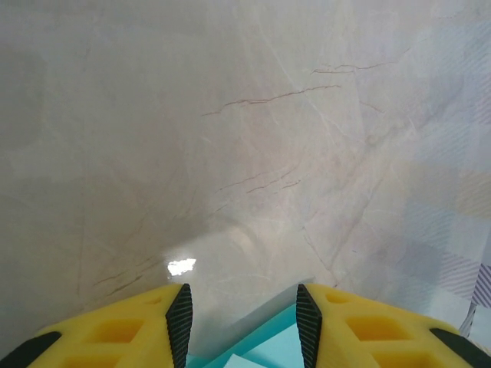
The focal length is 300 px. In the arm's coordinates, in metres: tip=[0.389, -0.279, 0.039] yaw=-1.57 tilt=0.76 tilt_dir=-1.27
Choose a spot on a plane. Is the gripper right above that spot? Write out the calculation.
Plane: pixel (270, 351)
Where the gripper would land: (207, 275)
Offset right in the picture ≈ 0.028 m
Offset up in the picture ≈ -0.046 m
Picture right, in the arm's axes = (cos(yaw), sin(yaw)) = (cos(-1.57), sin(-1.57)) = (0.001, -1.000)
Picture up, in the arm's axes = (-sin(yaw), cos(yaw)) = (1.000, 0.001)
Move = offset right × picture right + offset up × picture up = 0.028 × (0.001, -1.000) + (-0.046) × (1.000, 0.001) = (-0.046, -0.028) m
New position = tip + move = (0.389, -0.279) + (-0.046, -0.028) = (0.343, -0.307) m
Distance to move = √((-0.046)² + (-0.028)²) = 0.054 m
Lined up (within 0.02 m)? 0.054 ≥ 0.02, so no
